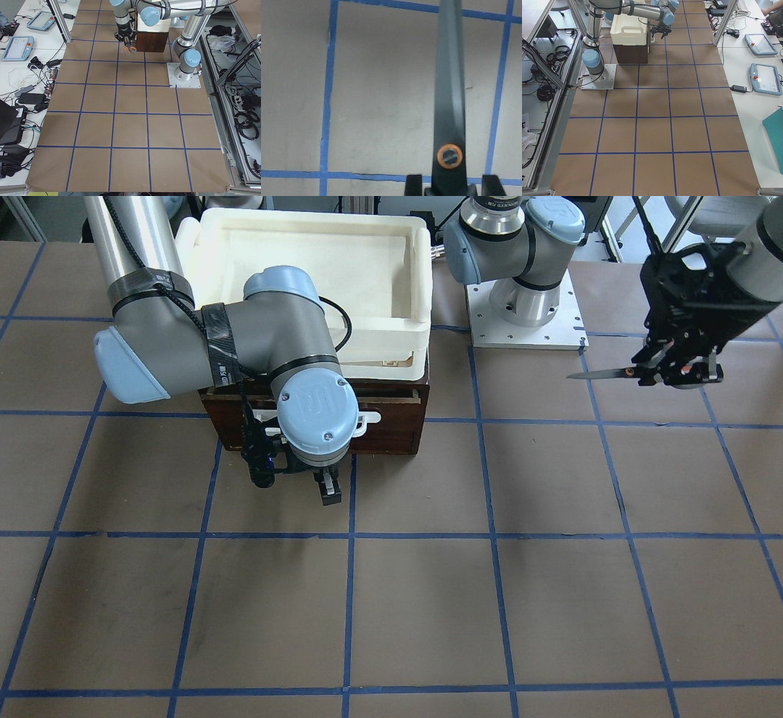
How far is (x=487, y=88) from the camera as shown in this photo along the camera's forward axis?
0.471m

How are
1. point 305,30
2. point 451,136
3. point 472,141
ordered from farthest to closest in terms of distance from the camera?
point 472,141
point 305,30
point 451,136

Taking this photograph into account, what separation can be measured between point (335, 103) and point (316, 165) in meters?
0.086

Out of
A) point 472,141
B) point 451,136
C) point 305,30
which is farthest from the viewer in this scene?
point 472,141

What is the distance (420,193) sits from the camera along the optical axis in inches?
5.57

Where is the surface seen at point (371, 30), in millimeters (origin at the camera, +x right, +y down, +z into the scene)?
(-26, -88, 452)

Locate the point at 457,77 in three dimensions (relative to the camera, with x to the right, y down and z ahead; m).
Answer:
(0.029, -0.009, 0.145)

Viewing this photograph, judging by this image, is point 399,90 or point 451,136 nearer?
point 451,136

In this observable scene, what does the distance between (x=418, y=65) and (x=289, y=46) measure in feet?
0.552

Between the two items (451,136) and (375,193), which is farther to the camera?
(375,193)

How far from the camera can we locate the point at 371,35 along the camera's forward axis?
453 millimetres

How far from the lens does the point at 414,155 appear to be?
47.0 centimetres

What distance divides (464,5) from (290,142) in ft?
0.974

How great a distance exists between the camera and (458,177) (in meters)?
0.141

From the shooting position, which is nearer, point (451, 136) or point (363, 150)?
point (451, 136)

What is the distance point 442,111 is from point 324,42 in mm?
331

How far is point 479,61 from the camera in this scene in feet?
1.531

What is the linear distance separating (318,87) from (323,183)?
12.9 cm

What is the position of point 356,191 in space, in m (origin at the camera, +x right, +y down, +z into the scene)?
(-0.047, 0.127, 0.468)

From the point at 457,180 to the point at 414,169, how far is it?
13.27 inches

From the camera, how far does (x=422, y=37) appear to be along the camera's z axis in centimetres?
45.8

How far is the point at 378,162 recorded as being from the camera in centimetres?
46.7

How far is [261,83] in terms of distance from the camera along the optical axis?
0.448m
